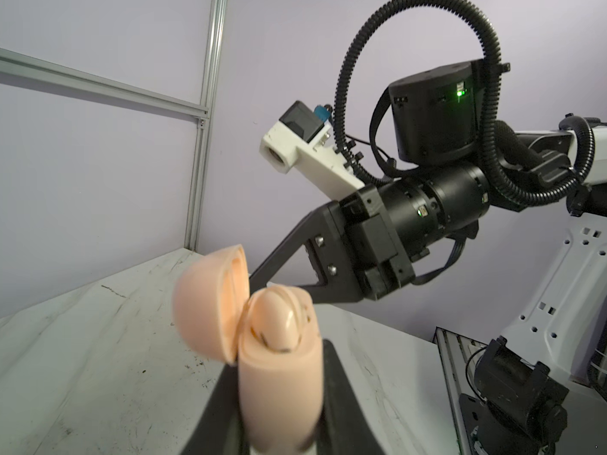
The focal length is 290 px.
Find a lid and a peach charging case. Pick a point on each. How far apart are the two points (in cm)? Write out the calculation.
Lid: pixel (210, 298), depth ≈ 7.2 cm
Peach charging case: pixel (258, 332), depth ≈ 7.1 cm
Gap across the image ≈ 1.4 cm
Depth gap = 7.2 - 7.1 = 0.1 cm
Total distance = sqrt(gap across the image^2 + depth gap^2) = sqrt(1.4^2 + 0.1^2) = 1.4 cm
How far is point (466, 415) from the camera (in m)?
0.46
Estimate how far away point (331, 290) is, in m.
0.20
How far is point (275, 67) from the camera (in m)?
0.79
